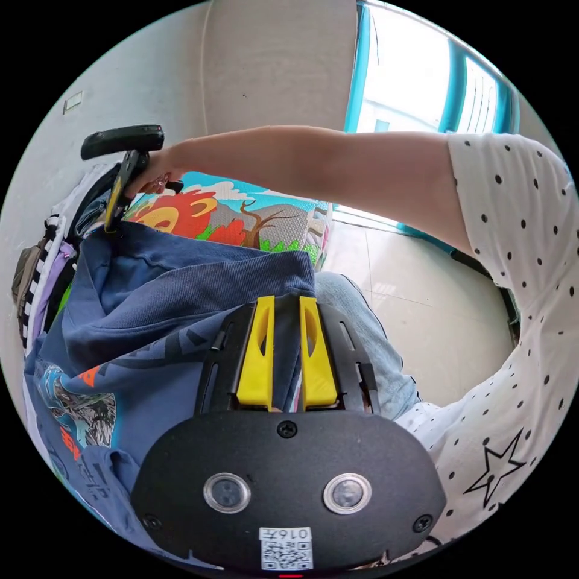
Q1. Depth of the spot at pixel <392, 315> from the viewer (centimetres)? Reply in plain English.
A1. The distance from the camera to the spot at pixel <392, 315> is 105.6 cm.

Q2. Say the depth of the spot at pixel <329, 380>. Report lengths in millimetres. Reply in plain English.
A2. The camera is separated from the spot at pixel <329, 380> by 67 mm.

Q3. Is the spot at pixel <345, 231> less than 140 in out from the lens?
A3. yes

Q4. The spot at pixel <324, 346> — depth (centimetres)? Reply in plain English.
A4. Measured from the camera, the spot at pixel <324, 346> is 8.3 cm away.

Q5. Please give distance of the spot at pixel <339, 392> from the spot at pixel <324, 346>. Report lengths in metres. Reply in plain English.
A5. The segment joining the spot at pixel <339, 392> and the spot at pixel <324, 346> has a length of 0.025 m.

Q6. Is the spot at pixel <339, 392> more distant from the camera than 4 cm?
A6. yes

